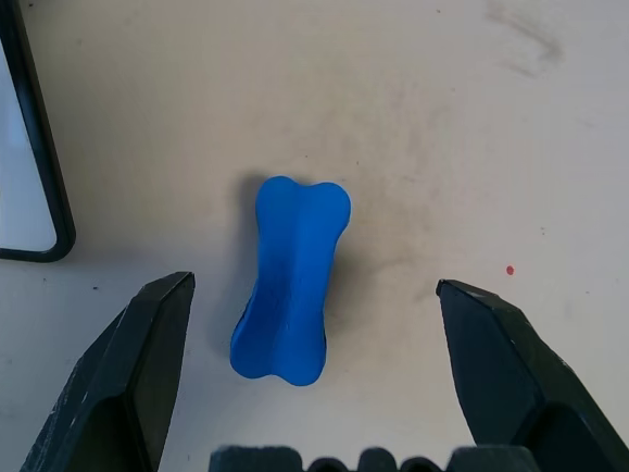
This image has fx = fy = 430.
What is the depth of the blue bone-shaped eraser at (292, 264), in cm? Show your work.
Real span ≈ 6.7 cm
Endpoints: (273, 375), (306, 185)
Span in the image = √((306 - 273)² + (375 - 185)²) = 193 px
Distance = focal length × real span / span in the image = 430 × 6.7 / 193 = 14.9 cm
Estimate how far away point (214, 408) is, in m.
0.172
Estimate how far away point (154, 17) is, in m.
0.160
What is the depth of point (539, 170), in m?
0.171
